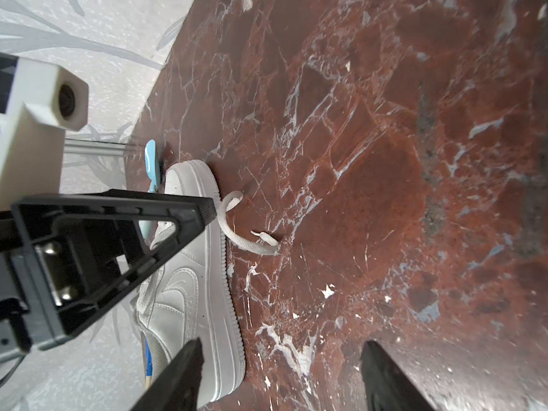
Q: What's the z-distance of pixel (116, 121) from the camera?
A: 0.718 m
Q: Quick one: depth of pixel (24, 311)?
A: 0.122 m
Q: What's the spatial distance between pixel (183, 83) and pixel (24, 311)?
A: 0.385 m
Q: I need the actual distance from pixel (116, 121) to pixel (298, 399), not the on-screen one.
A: 0.760 m
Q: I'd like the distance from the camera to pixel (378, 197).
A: 0.179 m
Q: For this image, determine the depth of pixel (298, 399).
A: 0.251 m
